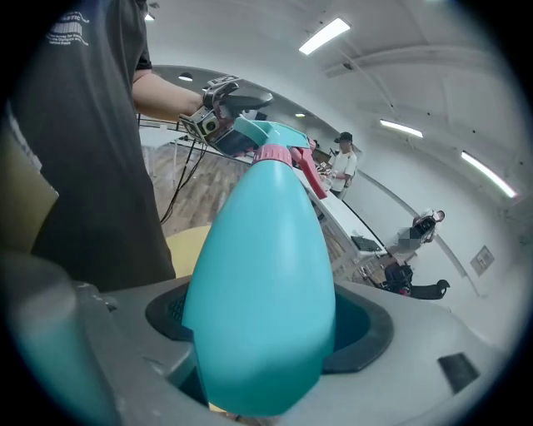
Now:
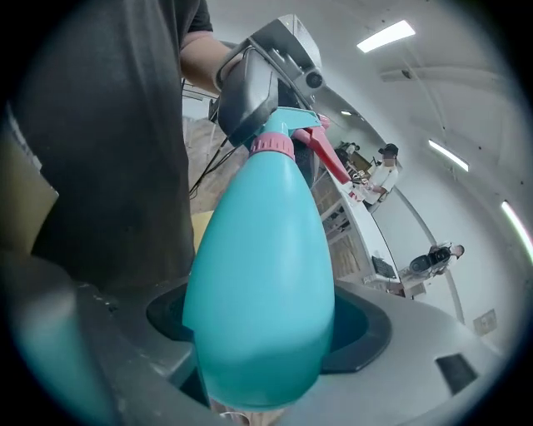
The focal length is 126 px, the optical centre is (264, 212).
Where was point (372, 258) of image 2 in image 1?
[352, 237]
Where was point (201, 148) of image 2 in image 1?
[166, 175]
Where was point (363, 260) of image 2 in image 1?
[345, 242]
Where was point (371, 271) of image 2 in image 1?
[355, 249]
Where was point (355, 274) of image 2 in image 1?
[342, 257]
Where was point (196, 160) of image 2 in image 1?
[164, 187]
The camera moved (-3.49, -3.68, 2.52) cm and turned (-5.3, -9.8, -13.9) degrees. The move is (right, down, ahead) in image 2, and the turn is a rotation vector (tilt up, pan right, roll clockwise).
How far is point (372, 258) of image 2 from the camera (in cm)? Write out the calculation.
Same point in image 1: (352, 237)
Lens distortion: too large to triangulate
Estimated depth ≈ 72.7 cm
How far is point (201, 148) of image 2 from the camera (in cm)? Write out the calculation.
Same point in image 1: (166, 175)
Lens distortion: too large to triangulate
Estimated depth ≈ 218.4 cm
